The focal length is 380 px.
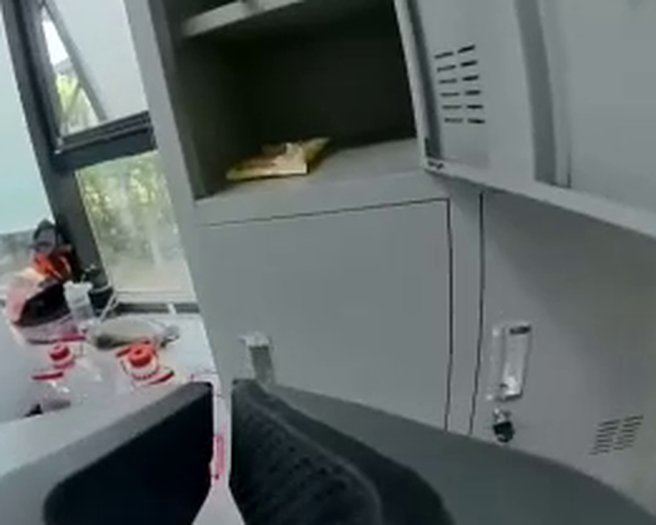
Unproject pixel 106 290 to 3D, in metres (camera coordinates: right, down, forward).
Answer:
(-0.818, 0.128, 1.279)

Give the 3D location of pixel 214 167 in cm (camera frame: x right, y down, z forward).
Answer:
(-13.4, -11.4, 43.4)

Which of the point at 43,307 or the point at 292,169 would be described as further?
the point at 43,307

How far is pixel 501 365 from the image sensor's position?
0.437 meters

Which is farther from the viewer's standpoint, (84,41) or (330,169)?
(84,41)

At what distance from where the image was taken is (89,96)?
3.694 feet

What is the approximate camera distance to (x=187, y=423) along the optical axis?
9.7cm

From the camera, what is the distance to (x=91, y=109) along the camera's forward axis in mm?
1148

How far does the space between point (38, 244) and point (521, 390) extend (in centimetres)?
149.3

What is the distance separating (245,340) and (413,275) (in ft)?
0.693

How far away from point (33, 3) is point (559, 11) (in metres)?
1.630

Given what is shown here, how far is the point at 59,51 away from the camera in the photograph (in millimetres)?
1046

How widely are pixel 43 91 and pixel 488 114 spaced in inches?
58.19

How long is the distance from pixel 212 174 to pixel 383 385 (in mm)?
323

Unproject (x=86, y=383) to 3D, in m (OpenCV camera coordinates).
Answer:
(-0.708, 0.398, 1.002)

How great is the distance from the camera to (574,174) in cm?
21.1

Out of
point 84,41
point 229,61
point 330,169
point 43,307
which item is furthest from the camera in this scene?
point 43,307

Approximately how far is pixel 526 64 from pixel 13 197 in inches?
74.72

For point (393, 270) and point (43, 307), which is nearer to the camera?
point (393, 270)

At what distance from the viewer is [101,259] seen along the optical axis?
4.550ft

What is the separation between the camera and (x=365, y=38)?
0.640m

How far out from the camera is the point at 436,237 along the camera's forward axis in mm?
382

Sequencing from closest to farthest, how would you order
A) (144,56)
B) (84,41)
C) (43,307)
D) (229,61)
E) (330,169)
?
1. (144,56)
2. (330,169)
3. (229,61)
4. (84,41)
5. (43,307)
